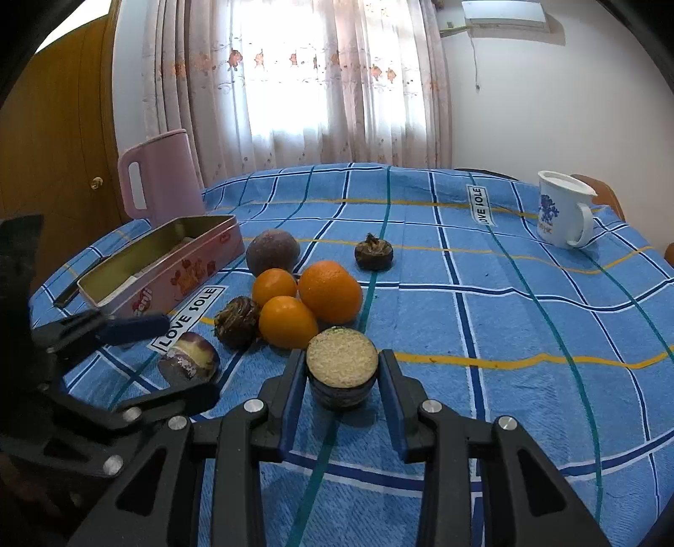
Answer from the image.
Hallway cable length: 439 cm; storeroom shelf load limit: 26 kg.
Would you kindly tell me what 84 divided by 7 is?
84 divided by 7 is 12.

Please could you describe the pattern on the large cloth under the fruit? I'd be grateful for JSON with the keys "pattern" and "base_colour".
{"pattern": "crossing lines forming a check", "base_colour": "blue"}

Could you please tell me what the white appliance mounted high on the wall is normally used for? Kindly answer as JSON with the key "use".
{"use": "cooling the air in a room"}

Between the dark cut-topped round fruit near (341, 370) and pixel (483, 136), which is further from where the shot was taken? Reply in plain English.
Pixel (483, 136) is more distant.

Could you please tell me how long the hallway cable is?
The hallway cable is 439 cm long.

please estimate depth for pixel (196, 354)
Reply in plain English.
Depth: 0.134 metres.

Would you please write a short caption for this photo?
A black gripper reaches towards fruit on a cloth-covered surface in a bright room.

